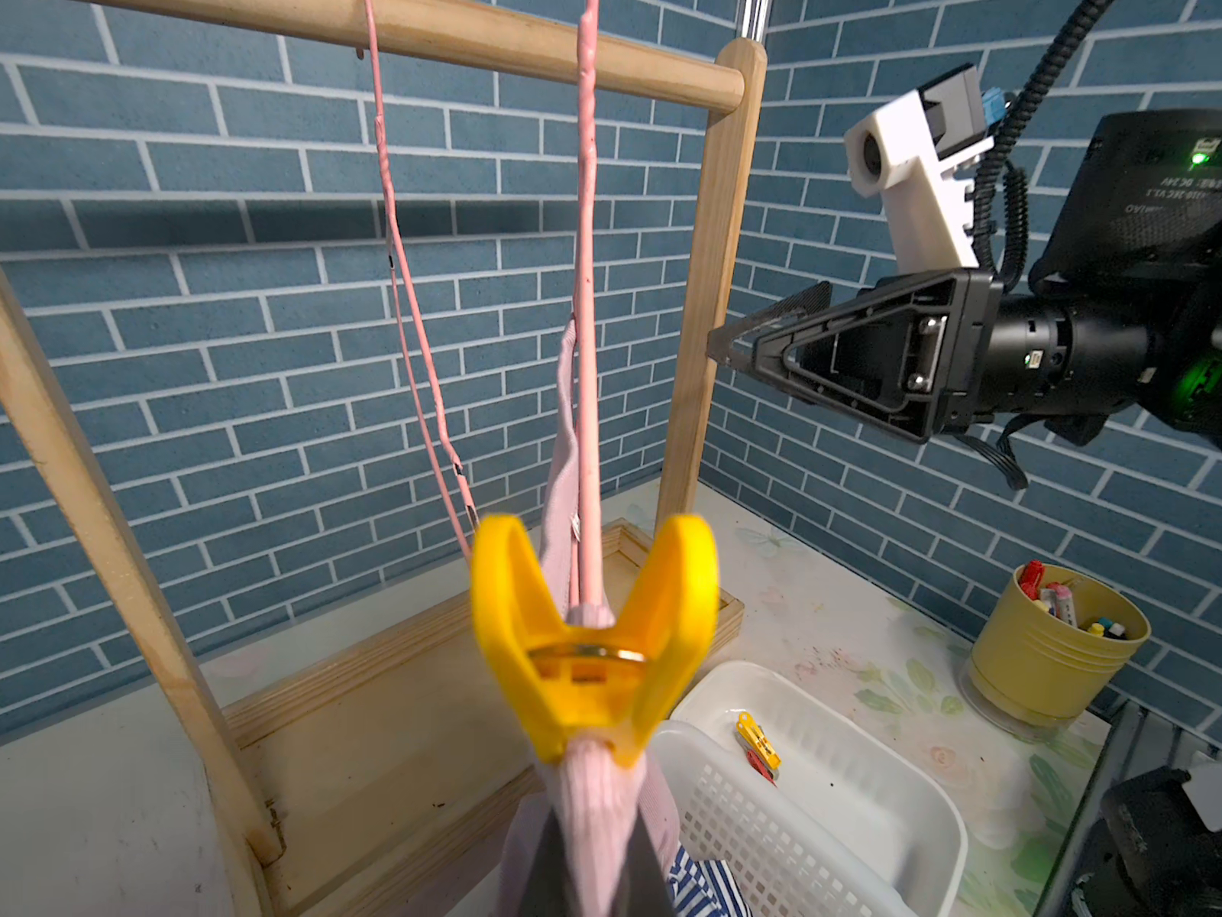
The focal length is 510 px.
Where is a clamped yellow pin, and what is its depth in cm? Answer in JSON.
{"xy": [647, 663], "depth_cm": 7.6}
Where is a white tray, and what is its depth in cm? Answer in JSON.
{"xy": [861, 791], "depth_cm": 51.5}
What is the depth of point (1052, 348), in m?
0.235
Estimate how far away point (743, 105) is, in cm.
44.5
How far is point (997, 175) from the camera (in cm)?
22.8
